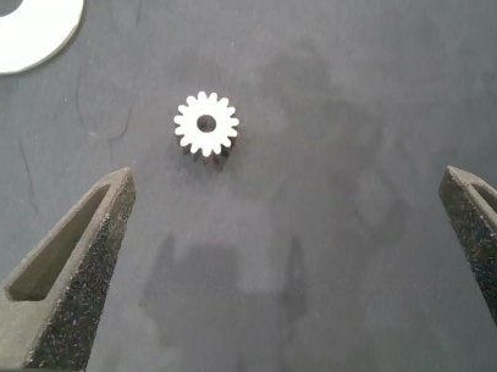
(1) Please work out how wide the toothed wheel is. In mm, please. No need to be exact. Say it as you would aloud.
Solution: Forty-seven millimetres
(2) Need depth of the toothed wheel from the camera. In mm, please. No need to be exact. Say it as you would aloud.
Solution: Three hundred twenty-two millimetres
